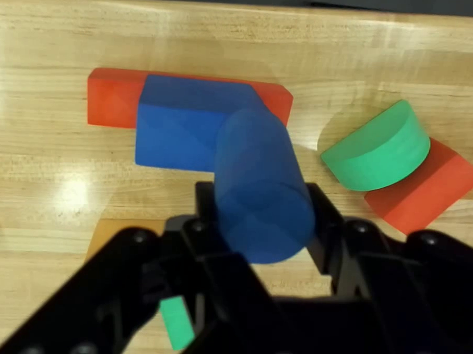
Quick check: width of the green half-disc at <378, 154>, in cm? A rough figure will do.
5 cm
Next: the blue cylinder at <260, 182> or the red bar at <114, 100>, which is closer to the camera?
The blue cylinder
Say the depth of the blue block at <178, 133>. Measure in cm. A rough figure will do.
21 cm
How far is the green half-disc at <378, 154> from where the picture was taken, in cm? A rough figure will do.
29 cm
